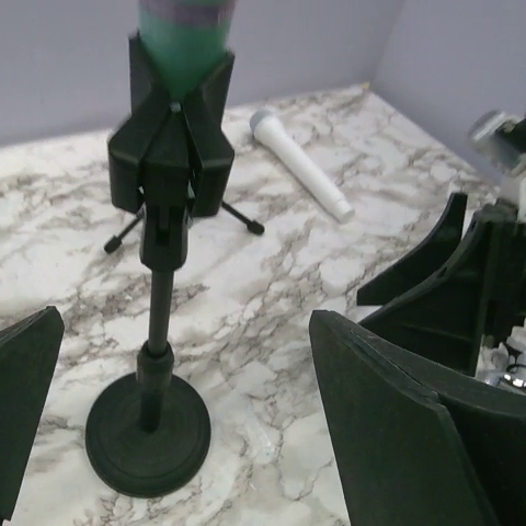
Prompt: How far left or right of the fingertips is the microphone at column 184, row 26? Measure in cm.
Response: 0.1 centimeters to the left

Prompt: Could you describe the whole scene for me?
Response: A marble-patterned surface with grey and brown veins sits against plain pale walls. On it are a black stand gripping a green object with a purplish band, and a white microphone lying on its side. Black gripper jaws reach in at the lower edges, and more black mechanical parts show on the right.

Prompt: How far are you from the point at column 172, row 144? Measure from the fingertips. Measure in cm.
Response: approximately 6.0 centimeters

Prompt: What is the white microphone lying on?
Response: It is lying on the marble-patterned table.

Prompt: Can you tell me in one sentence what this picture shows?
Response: A black stand with a round base holds a green object upright on a marble-patterned table, with a white microphone lying behind it and black gripper parts in view.

